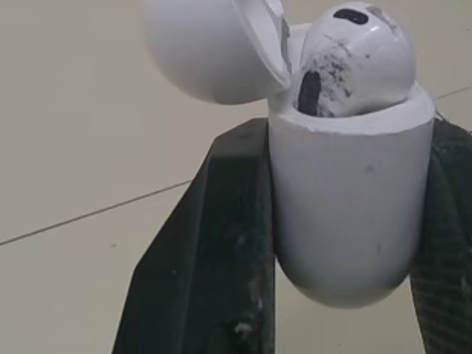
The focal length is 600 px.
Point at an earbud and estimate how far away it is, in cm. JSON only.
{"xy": [356, 55], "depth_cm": 7.1}
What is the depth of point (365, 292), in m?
0.08
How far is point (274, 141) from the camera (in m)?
0.08
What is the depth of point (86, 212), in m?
0.25
